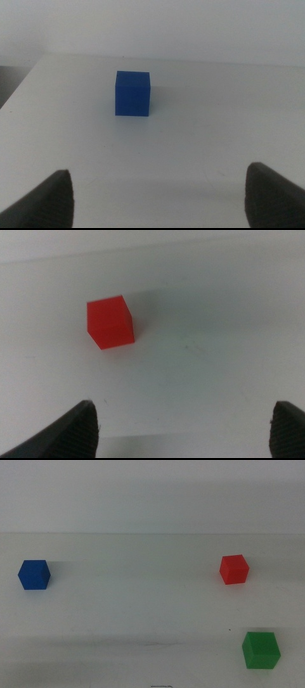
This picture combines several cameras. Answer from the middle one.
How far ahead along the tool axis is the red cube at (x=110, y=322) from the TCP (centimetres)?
25.3
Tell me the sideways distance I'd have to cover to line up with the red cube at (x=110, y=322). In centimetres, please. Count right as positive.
-8.4
